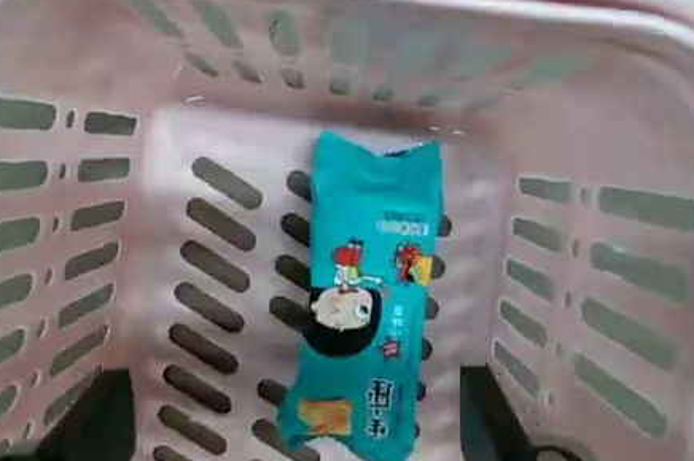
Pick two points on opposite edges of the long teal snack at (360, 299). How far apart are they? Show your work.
Actual span ≈ 11.0 cm
Edge pixels: (344, 442), (378, 156)
Span in pixels = √((378 - 344)² + (442 - 156)²) = 288 px
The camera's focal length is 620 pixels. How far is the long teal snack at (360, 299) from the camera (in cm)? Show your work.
Depth = focal length · actual span / span in pixels = 620 · 11.0 / 288 = 23.7 cm
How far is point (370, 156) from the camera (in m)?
0.244
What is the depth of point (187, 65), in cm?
22.6
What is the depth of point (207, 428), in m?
0.267
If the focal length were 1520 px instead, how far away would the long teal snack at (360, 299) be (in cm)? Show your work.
Depth = focal length · actual span / span in pixels = 1520 · 11.0 / 288 = 58.1 cm
